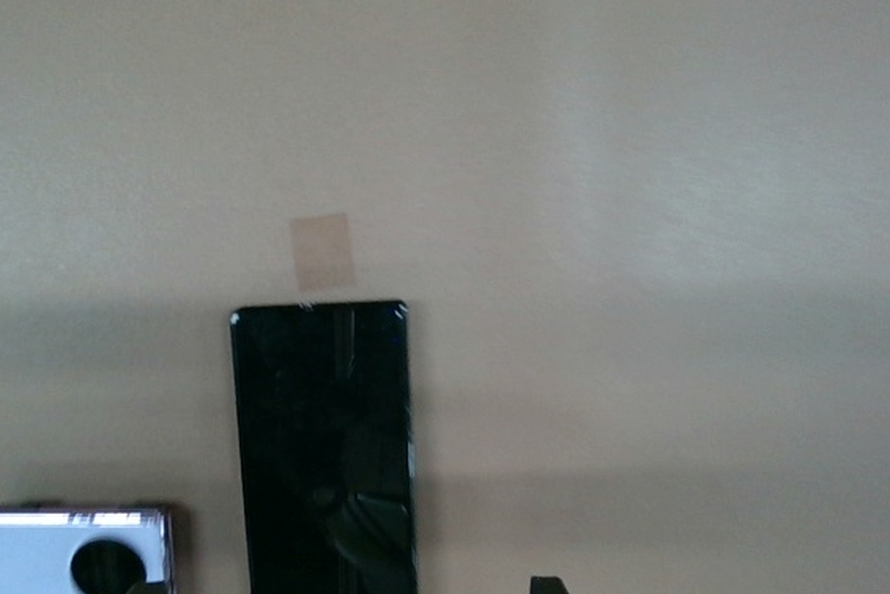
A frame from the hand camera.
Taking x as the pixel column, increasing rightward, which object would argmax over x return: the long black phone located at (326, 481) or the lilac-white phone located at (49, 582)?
the long black phone

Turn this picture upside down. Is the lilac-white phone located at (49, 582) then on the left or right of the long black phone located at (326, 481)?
right

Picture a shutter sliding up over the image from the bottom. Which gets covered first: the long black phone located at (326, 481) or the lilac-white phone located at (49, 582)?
the lilac-white phone

